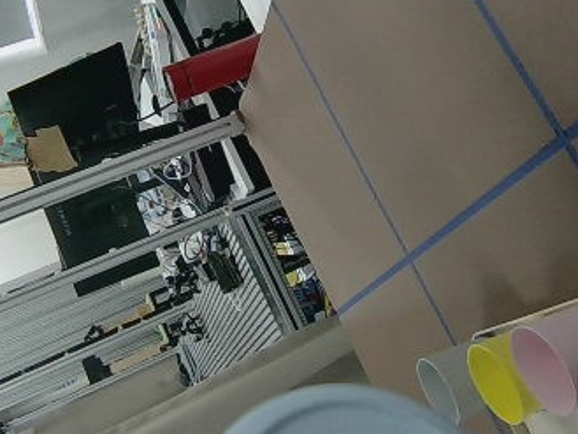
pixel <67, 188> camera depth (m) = 1.384
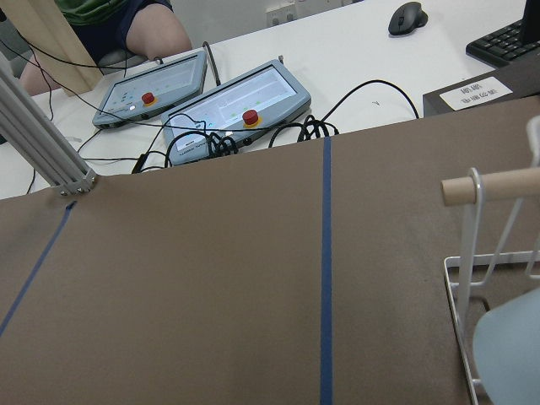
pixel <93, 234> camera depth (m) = 0.541
